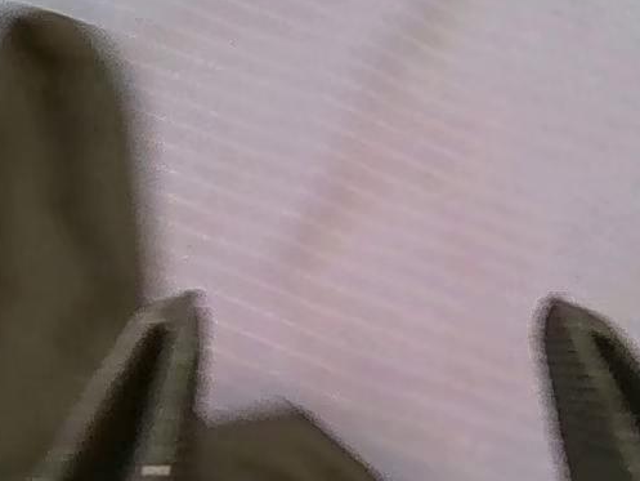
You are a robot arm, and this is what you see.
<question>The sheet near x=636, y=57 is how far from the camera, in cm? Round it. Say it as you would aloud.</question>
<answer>twenty-six centimetres</answer>
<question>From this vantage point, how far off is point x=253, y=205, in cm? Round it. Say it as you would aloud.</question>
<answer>twenty-five centimetres</answer>
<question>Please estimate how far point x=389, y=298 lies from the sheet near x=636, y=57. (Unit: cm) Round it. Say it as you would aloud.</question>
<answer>eleven centimetres</answer>
